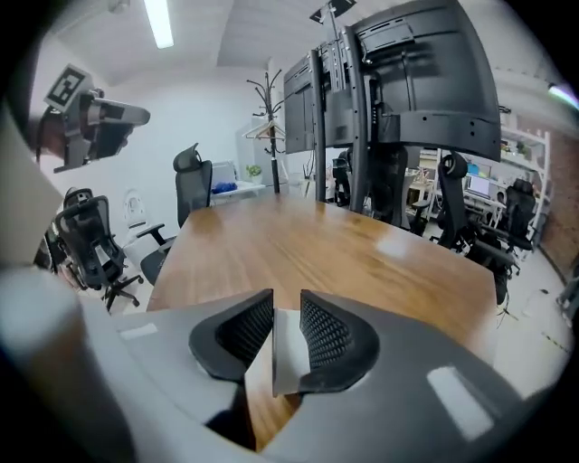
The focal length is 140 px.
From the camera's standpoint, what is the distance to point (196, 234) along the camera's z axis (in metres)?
0.38

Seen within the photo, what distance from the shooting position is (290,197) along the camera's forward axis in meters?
0.74

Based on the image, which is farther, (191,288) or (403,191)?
(403,191)

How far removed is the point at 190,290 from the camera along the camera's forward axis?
0.18 metres

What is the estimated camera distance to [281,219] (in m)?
0.45

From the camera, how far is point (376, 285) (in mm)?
175

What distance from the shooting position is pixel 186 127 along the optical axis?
138.7 centimetres

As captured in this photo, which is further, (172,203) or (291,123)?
(172,203)

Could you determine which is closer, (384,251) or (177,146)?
(384,251)

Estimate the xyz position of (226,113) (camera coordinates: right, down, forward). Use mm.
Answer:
(-925, -1677, 1548)

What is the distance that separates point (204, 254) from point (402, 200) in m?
1.06

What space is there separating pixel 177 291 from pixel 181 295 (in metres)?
0.01

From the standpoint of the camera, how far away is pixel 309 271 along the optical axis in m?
0.22

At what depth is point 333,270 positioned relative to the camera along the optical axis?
0.709 ft

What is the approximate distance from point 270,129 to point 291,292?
114.2cm

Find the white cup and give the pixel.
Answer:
[289,354]

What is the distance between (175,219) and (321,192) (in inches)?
83.21

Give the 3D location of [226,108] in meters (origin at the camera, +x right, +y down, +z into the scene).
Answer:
(-0.929, -1.766, 1.520)
